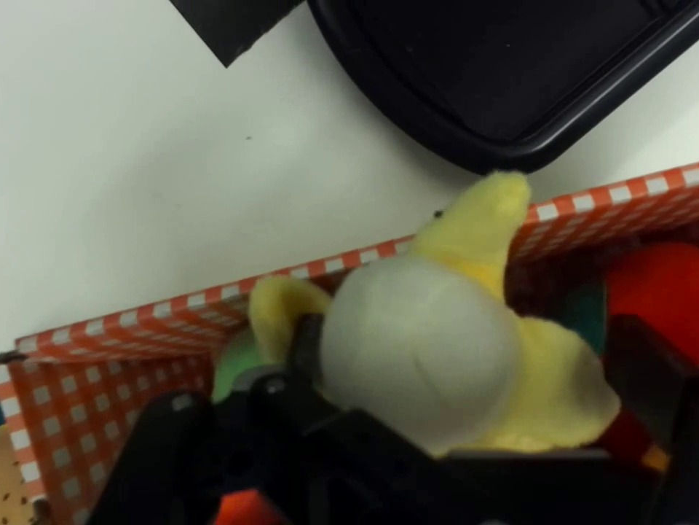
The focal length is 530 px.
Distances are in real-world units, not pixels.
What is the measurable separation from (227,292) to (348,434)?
0.078 metres

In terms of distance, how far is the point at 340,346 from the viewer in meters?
0.125

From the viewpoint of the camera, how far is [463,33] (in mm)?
245

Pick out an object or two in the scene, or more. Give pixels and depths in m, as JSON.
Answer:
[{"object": "banana plush toy", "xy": [416, 343], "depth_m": 0.120}, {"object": "box", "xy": [161, 310], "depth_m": 0.159}]

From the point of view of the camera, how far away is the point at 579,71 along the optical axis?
24.1cm

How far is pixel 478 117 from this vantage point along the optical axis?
24.4 cm

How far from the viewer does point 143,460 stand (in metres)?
0.093

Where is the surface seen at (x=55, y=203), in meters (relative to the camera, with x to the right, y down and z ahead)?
(-0.143, -0.029, 0.263)

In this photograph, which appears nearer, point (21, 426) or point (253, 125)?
point (21, 426)

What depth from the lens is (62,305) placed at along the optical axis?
26.5 centimetres

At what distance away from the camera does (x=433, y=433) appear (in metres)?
0.122

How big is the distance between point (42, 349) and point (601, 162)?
0.236 meters

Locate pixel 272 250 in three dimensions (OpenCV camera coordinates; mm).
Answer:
(-37, -6, 257)

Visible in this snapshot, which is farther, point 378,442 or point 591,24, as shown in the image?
point 591,24

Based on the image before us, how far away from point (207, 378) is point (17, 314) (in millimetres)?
104

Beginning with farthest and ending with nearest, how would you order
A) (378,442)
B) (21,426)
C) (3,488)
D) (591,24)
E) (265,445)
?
(591,24) → (3,488) → (21,426) → (265,445) → (378,442)

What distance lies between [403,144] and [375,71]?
41 millimetres

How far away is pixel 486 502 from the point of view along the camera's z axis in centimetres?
7.5
